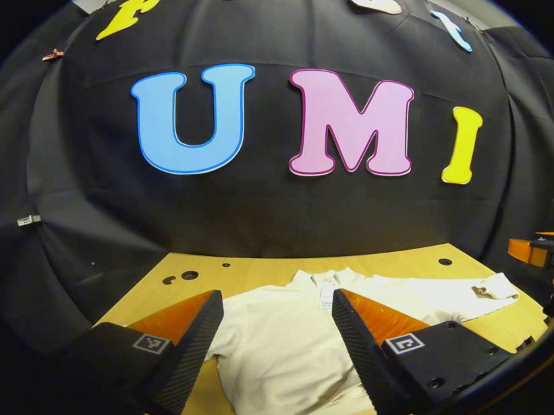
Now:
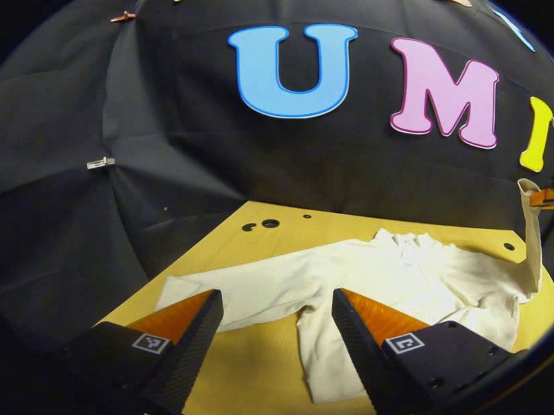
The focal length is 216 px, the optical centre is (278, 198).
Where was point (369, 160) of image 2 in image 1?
[274, 205]
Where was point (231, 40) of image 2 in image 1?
[133, 90]
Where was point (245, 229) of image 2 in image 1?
[165, 282]
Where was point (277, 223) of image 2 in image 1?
[196, 274]
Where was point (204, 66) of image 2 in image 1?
[111, 119]
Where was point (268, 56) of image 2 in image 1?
[166, 107]
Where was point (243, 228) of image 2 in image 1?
[163, 282]
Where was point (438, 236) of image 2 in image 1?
[361, 268]
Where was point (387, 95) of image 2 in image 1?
[286, 137]
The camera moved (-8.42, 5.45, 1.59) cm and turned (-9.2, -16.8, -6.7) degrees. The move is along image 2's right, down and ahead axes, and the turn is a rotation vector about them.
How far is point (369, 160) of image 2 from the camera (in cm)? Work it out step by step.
Same point in image 1: (274, 205)
Lens distortion: too large to triangulate
Depth by eye ≈ 53.6 cm
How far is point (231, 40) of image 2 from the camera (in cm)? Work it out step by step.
Same point in image 1: (133, 90)
Lens distortion: too large to triangulate
Depth by eye ≈ 42.7 cm
